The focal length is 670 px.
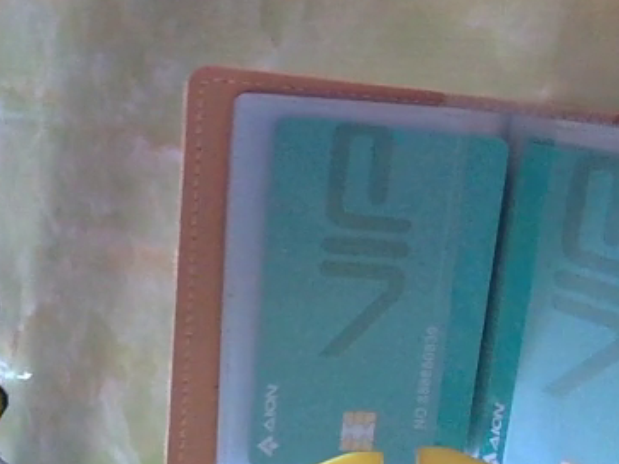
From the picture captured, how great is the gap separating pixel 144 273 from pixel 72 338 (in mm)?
76

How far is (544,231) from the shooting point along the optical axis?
14.6 centimetres

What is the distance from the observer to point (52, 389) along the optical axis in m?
0.36

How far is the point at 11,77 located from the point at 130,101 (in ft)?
0.37

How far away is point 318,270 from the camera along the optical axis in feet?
0.51

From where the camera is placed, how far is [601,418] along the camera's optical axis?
14.0cm

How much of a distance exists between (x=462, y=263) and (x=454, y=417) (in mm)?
40

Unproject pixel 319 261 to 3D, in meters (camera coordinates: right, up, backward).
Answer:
(0.003, -0.007, -0.156)

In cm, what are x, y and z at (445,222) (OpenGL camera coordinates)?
(3.2, 0.2, -15.4)

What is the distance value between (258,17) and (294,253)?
10.0 centimetres

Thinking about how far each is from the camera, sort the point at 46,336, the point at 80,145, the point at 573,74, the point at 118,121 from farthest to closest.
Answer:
1. the point at 46,336
2. the point at 80,145
3. the point at 118,121
4. the point at 573,74

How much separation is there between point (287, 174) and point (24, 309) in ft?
0.88

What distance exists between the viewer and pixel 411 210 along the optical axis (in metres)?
0.15

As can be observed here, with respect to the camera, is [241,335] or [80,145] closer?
[241,335]

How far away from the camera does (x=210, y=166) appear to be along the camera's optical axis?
15.5cm

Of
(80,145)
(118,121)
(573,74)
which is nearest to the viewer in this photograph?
(573,74)

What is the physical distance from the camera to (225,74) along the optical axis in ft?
0.50

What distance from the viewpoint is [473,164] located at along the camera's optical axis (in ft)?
0.50

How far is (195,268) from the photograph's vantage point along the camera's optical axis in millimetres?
160

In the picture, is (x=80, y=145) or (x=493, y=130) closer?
(x=493, y=130)

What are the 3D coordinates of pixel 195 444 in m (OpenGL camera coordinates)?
(-0.028, -0.052, -0.169)

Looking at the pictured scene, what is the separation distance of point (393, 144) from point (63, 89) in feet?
0.71

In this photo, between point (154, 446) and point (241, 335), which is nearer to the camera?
point (241, 335)
